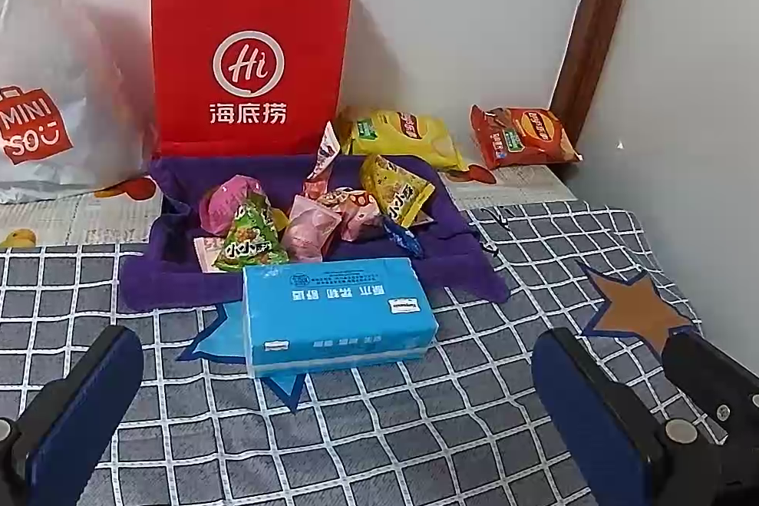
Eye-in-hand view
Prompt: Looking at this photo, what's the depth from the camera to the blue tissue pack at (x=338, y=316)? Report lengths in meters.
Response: Around 0.369 meters

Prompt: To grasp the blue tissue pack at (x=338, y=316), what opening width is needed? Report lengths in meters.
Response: Around 0.093 meters

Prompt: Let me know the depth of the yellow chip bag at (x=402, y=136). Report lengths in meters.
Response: Around 0.671 meters

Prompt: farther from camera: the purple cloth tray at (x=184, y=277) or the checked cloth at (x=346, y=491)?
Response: The purple cloth tray

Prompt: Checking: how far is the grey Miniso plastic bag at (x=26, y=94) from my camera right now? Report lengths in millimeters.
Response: Around 428 millimeters

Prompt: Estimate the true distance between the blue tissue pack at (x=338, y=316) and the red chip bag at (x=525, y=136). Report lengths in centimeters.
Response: Around 51.4 centimeters

